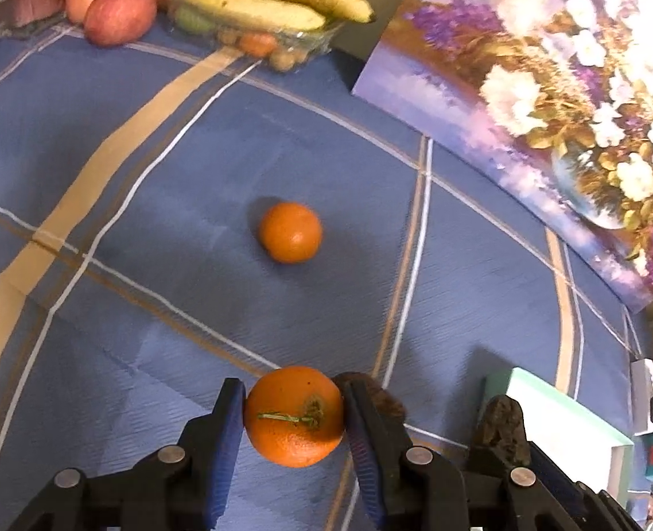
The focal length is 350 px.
Report the depth value at pixel (x=525, y=74). Measure in cm. A rough figure will do. Answer in a sentence.
=> Seen from the camera, pixel (x=525, y=74) lies at a depth of 28 cm.
Report the depth value at pixel (x=77, y=231). Measure in cm. A rough figure will do. Answer in a sentence.
=> Seen from the camera, pixel (x=77, y=231) lies at a depth of 18 cm.
Report the depth value at pixel (x=100, y=174). Measure in cm. A rough figure will do. Answer in a sentence.
=> Seen from the camera, pixel (x=100, y=174) lies at a depth of 20 cm.
Report the depth value at pixel (x=128, y=189). Measure in cm. A rough figure will do. Answer in a sentence.
=> Seen from the camera, pixel (x=128, y=189) lies at a depth of 20 cm.
Report the depth value at pixel (x=109, y=386). Measure in cm. A rough figure will do. Answer in a sentence.
=> Seen from the camera, pixel (x=109, y=386) lies at a depth of 15 cm.
Report the depth value at pixel (x=86, y=336). Measure in cm. A rough figure will do. Answer in a sentence.
=> Seen from the camera, pixel (x=86, y=336) lies at a depth of 15 cm.
How far away does pixel (x=547, y=201) sit from the point where this was shot (cm)? A rough figure will do. Tell me briefly.
=> The picture puts pixel (x=547, y=201) at a depth of 37 cm.
dist pixel (x=547, y=201) to pixel (x=100, y=174) (cm)? A rough figure will do. Tell me briefly.
=> Pixel (x=547, y=201) and pixel (x=100, y=174) sit about 46 cm from each other.
